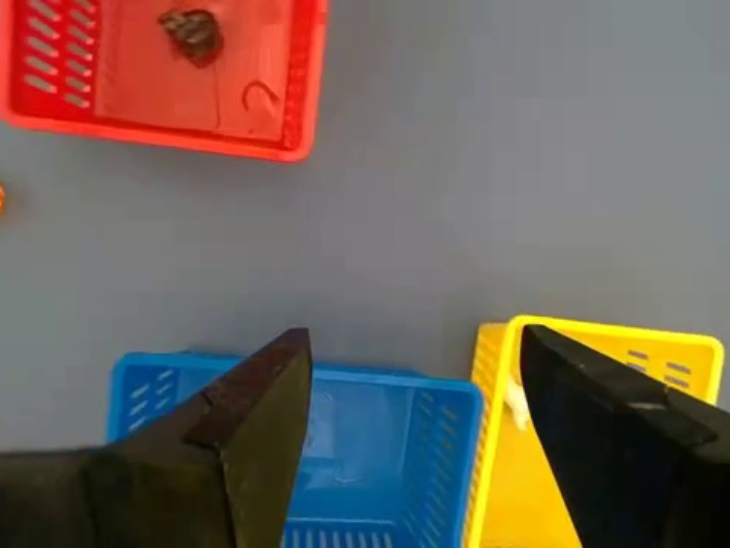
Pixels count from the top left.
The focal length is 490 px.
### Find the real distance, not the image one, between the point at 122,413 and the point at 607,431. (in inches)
Approx. 7.1 inches

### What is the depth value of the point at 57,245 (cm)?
Approx. 23.3 centimetres

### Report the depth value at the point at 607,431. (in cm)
Approx. 7.3 centimetres

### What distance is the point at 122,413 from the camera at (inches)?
Approx. 7.6 inches

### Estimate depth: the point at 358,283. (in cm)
Approx. 25.8 centimetres

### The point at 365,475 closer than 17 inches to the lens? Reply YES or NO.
YES

